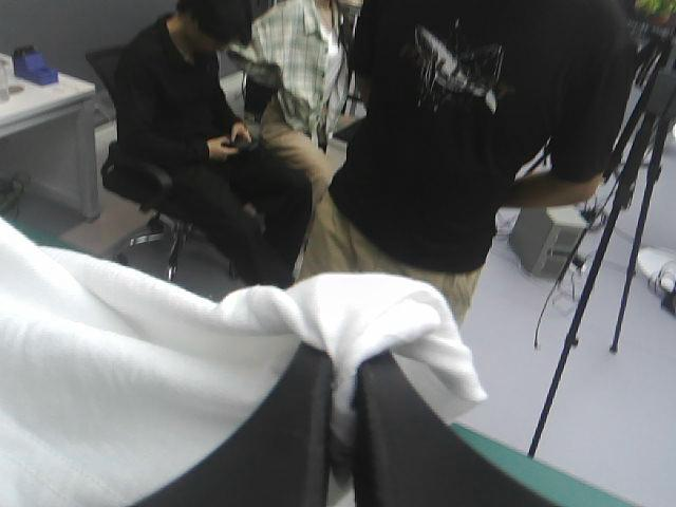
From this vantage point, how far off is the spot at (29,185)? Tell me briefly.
The depth is 2.36 metres.

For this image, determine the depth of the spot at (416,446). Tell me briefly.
About 0.07 metres from the camera.

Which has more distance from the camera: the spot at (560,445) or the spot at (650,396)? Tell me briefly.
The spot at (650,396) lies farther out.

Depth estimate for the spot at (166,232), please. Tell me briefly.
It's 2.39 metres away.

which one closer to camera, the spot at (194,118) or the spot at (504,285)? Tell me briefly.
That would be the spot at (194,118).

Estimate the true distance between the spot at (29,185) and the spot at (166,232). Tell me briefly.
About 0.64 metres apart.

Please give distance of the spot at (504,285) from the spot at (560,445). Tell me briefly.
My estimate is 0.86 metres.

